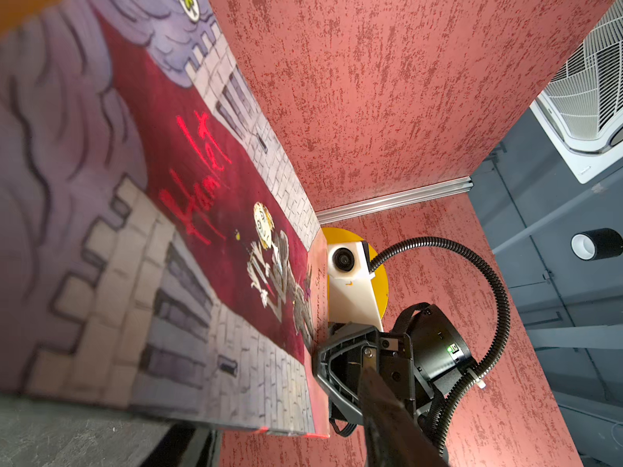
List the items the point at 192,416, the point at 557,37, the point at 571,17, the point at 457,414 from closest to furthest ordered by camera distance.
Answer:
1. the point at 192,416
2. the point at 571,17
3. the point at 557,37
4. the point at 457,414

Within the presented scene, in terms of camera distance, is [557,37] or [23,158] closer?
[23,158]

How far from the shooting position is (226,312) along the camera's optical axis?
0.277 feet

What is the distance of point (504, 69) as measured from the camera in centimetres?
49.2

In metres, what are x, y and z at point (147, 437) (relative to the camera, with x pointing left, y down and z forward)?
(0.354, 0.412, 0.542)

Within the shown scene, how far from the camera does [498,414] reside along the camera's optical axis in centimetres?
70.4

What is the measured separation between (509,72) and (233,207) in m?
0.618

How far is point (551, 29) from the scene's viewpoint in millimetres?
439

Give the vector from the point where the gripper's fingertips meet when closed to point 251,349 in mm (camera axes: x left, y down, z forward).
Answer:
(14, -11, 1)

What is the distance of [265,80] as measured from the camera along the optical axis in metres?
0.418

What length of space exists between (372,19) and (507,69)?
296 millimetres

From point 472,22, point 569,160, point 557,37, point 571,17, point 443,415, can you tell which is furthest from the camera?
point 569,160

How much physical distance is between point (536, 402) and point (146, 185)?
0.968m

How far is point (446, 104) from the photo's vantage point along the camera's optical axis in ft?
1.781

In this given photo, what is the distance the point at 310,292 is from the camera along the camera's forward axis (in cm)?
17.4

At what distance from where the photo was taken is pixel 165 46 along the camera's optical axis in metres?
0.074

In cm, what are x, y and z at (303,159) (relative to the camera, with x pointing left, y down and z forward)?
(2.2, -16.3, 62.2)

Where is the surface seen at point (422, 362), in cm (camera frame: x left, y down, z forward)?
(-10.7, 11.8, 26.6)

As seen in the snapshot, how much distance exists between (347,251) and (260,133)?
148mm

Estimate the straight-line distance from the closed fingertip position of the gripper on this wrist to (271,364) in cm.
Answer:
1.8

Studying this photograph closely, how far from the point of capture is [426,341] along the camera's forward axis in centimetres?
27.5

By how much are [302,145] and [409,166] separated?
330mm

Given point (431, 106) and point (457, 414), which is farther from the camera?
point (457, 414)

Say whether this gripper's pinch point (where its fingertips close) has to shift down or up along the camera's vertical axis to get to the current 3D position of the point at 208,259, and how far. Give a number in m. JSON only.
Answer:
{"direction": "up", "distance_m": 0.043}

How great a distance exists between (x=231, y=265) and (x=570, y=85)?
2427 millimetres

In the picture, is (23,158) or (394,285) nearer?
(23,158)

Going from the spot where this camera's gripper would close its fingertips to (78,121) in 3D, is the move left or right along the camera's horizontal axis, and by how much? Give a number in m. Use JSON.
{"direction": "left", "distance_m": 0.036}
